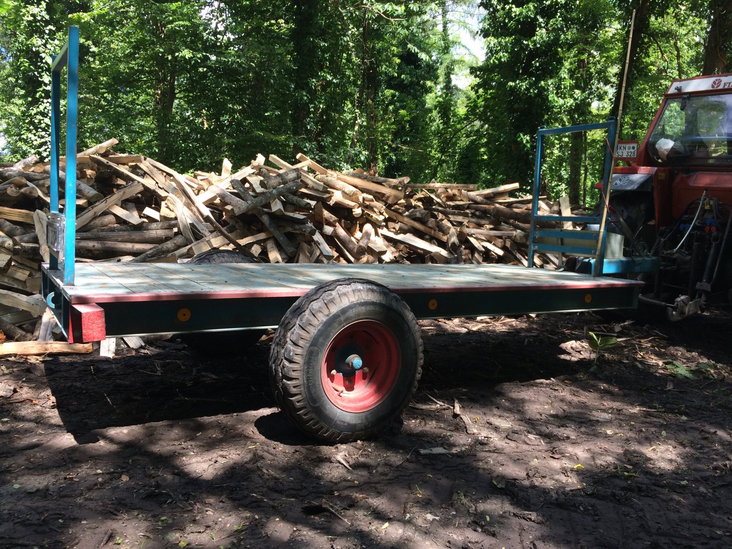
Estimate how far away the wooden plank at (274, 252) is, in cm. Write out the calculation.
Edge pixels: (269, 237), (280, 263)
Physical span ~ 39.0 cm
Apparent span = sqrt((280 - 269)**2 + (263 - 237)**2) = 28 px
Focal length ~ 570 px
Depth = focal length * physical span / apparent span = 570 * 39.0 / 28 = 793.9 cm
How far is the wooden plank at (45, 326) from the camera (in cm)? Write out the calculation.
Edge pixels: (47, 307), (41, 341)
Physical span ~ 35.8 cm
Apparent span = sqrt((47 - 41)**2 + (341 - 307)**2) = 35 px
Depth = focal length * physical span / apparent span = 570 * 35.8 / 35 = 583.0 cm
